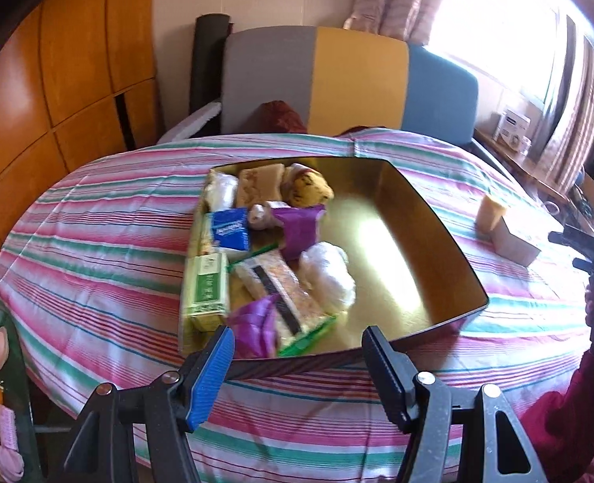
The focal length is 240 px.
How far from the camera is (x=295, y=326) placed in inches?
7.60

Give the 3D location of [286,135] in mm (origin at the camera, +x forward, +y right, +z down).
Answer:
(514, -24, -241)

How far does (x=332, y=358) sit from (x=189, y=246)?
0.162 m

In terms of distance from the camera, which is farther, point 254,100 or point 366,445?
point 254,100

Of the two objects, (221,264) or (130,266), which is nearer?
(221,264)

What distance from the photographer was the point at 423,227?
28.7 cm

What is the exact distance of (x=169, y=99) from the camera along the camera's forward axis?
3.583ft

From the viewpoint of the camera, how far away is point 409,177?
0.443 metres

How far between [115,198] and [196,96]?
0.832 metres

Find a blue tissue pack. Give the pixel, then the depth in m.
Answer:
(232,229), 0.265 m

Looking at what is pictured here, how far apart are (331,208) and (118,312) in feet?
1.022

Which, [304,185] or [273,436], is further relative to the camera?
[304,185]

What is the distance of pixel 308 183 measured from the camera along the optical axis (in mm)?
292

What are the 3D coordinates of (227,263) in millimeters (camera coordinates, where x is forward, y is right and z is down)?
(237, -70, 21)

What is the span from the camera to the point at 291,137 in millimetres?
507

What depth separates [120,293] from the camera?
0.232 metres

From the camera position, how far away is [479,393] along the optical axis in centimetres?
5.6

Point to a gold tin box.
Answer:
(433, 241)

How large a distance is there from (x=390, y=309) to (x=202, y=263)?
0.198 m

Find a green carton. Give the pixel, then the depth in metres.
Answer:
[206,290], 0.202 metres

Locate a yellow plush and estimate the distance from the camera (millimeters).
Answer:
[309, 187], 292 millimeters
